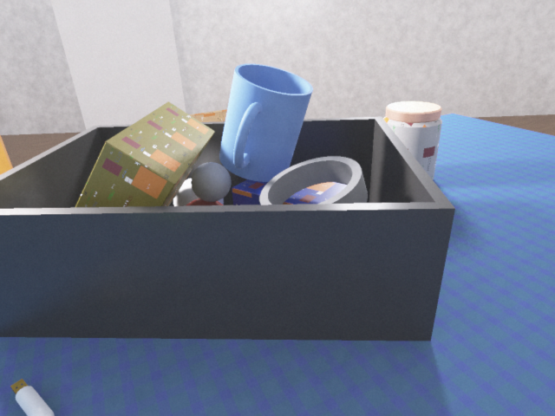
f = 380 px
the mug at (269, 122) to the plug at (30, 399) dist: 28.6 centimetres
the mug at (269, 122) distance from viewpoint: 36.2 centimetres
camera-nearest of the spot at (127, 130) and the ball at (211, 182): the spot at (127, 130)
